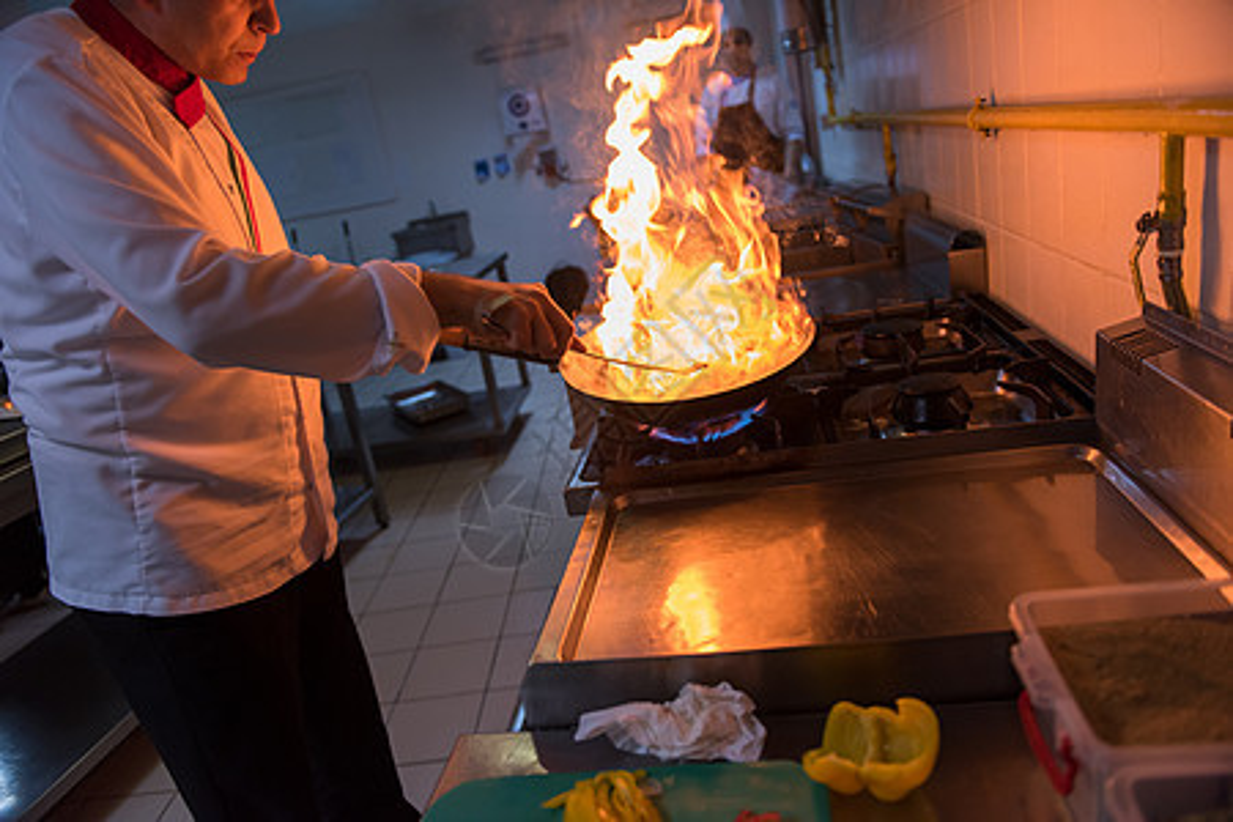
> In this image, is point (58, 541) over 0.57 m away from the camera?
Yes
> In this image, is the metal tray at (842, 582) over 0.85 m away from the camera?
Yes
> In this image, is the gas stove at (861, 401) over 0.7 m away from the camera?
Yes
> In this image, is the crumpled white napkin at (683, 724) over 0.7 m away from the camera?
Yes
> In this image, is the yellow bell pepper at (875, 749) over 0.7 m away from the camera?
Yes
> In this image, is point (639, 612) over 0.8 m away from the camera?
Yes
